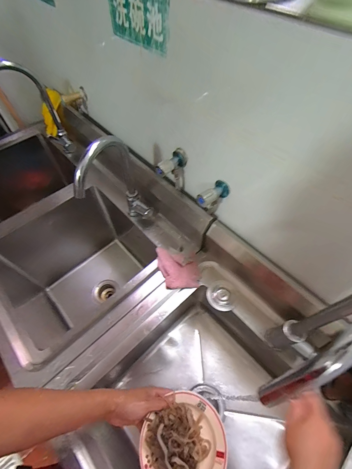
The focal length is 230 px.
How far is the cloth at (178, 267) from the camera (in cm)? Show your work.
Opposite edges: (158, 268), (198, 268)
Actual size ≈ 11.9 cm
Apparent size = 198 - 158 = 40 px
Distance from the camera = focal length · actual size / apparent size = 230 · 11.9 / 40 = 68.4 cm
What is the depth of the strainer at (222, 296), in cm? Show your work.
Opposite edges: (220, 280), (220, 311)
Actual size ≈ 8.6 cm
Apparent size = 311 - 280 = 31 px
Distance from the camera = focal length · actual size / apparent size = 230 · 8.6 / 31 = 63.8 cm
